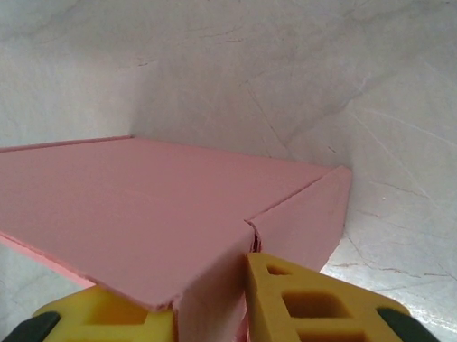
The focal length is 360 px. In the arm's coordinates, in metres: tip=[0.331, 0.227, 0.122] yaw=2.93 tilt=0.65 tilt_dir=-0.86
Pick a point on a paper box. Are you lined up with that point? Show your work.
Paper box: pixel (153, 220)
Spot straight below the gripper: (324, 191)
Gap right in the image ~ -0.019 m
Gap up in the image ~ 0.012 m, ignoring height (the point only appears below the landing spot because of the viewpoint)
Image right, in the arm's axes = (cos(yaw), sin(yaw)) = (cos(2.93), sin(2.93)) = (-0.978, 0.210)
Image up, in the arm's axes = (-sin(yaw), cos(yaw)) = (-0.210, -0.978)
Move = gap right * image right + gap up * image up = -0.019 * (-0.978, 0.210) + 0.012 * (-0.210, -0.978) = (0.016, -0.016) m
Goal = tip + move = (0.331, 0.227) + (0.016, -0.016) = (0.347, 0.211) m
Distance to move = sqrt(0.016**2 + (-0.016)**2) = 0.023 m
Lined up (within 0.02 m)? 0.023 >= 0.02, so no
